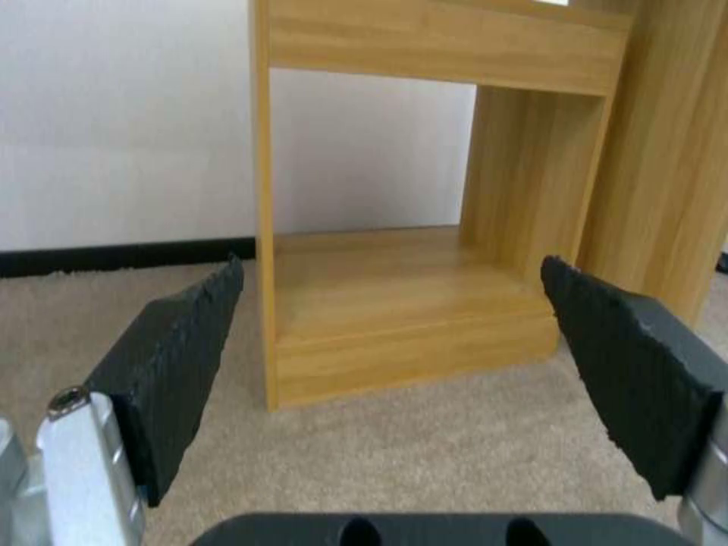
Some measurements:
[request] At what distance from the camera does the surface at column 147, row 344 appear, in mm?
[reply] about 81 mm
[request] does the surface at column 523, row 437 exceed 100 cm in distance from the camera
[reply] no
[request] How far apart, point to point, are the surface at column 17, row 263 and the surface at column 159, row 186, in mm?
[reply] about 331 mm
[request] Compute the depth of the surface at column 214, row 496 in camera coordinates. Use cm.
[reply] about 45.7 cm
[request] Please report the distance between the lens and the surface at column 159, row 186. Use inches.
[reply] about 34.6 in
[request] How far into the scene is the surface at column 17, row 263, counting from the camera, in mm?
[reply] about 829 mm
